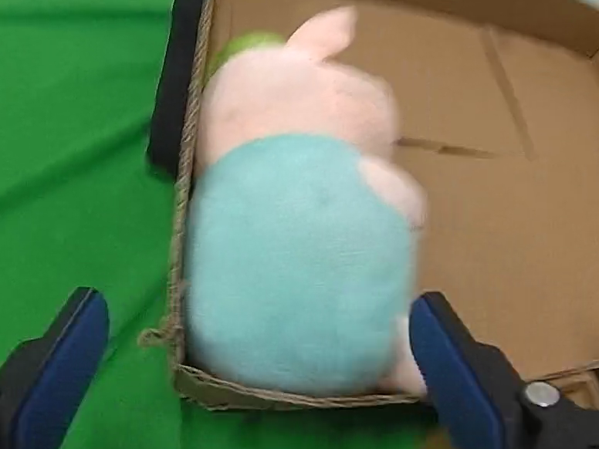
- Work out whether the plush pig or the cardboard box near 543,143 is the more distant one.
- the cardboard box
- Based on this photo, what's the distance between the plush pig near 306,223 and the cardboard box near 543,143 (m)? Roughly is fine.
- 0.30 m
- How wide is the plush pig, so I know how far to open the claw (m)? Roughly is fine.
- 0.10 m
